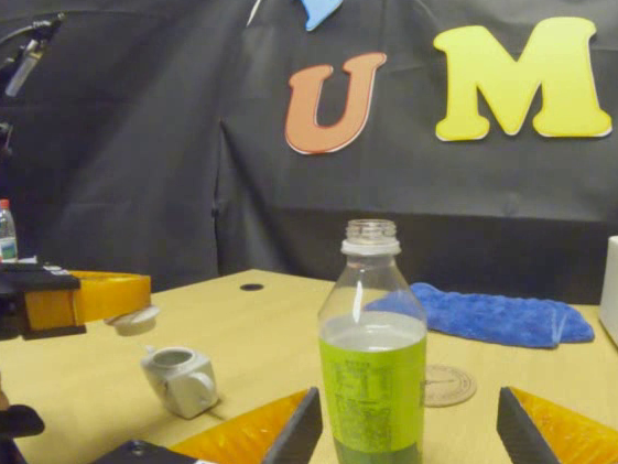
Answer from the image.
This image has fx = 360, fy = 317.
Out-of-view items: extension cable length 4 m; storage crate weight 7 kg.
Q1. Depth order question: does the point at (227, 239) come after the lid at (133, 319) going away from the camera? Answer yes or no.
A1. Yes.

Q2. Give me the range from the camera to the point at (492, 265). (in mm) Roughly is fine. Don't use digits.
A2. Five hundred thirty-five millimetres.

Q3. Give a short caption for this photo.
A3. Robot grippers at a tabletop

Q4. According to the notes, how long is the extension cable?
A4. The extension cable is 4 m long.

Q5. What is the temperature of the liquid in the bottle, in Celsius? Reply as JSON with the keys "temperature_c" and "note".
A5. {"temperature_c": null, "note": "The temperature can't be told from a photo."}

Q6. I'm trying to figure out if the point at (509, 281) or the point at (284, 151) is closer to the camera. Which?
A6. The point at (509, 281).

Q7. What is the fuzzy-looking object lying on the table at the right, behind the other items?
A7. A blue cloth

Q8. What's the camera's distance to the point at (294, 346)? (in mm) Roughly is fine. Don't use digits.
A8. Four hundred thirty millimetres.

